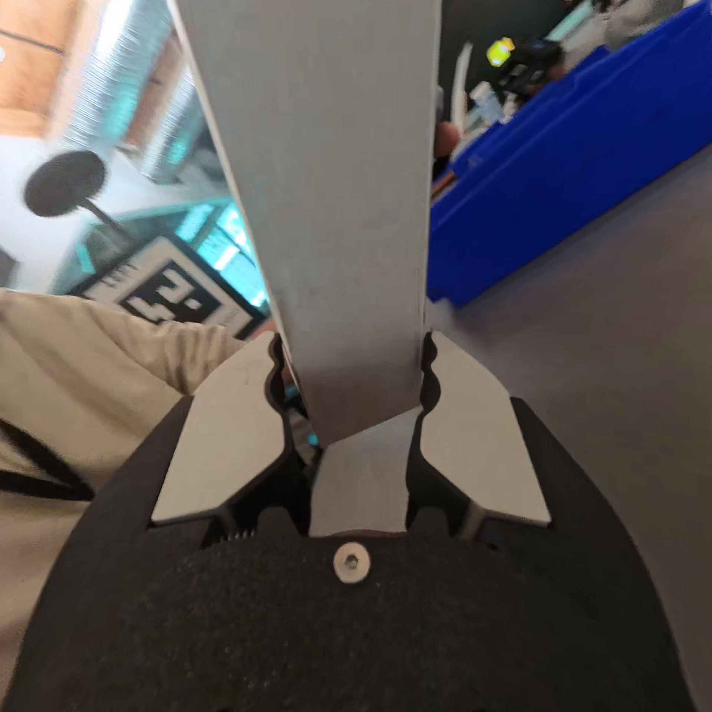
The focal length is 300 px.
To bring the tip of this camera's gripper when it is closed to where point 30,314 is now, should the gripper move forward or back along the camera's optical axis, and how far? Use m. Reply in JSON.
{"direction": "forward", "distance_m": 0.205}

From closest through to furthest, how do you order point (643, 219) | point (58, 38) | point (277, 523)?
point (277, 523), point (643, 219), point (58, 38)

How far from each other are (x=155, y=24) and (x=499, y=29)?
117.59 inches

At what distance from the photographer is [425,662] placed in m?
0.040

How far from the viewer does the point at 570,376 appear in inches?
7.57

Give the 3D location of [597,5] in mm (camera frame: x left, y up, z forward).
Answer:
(-705, 1021, 870)

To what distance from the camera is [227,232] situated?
13.718 feet

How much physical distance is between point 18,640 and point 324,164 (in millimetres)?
374

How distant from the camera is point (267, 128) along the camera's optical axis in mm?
69

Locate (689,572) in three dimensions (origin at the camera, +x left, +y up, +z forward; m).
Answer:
(-0.114, -0.074, 0.102)

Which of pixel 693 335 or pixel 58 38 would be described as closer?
pixel 693 335

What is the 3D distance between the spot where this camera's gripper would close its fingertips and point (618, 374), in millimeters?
155

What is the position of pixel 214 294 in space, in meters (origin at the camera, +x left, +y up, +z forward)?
(0.330, 0.142, 0.694)

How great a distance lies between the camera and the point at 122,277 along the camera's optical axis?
62.1 centimetres

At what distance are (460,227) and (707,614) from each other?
0.317 metres

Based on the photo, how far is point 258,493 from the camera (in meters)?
0.066

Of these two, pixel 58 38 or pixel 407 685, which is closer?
pixel 407 685

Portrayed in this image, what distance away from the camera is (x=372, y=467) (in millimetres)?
267

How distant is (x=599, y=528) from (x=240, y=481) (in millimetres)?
73

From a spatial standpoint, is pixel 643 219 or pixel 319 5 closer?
pixel 319 5

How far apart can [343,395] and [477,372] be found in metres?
0.052

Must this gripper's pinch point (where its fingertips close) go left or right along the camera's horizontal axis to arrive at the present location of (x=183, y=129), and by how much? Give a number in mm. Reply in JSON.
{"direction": "left", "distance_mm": 1868}

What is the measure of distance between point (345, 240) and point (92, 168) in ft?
7.489

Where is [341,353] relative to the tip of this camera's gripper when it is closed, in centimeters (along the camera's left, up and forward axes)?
(0.5, -0.9, -3.2)

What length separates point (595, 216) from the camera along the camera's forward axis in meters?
0.306

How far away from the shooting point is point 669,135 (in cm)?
26.4

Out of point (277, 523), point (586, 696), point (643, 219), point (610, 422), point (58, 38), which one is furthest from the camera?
point (58, 38)
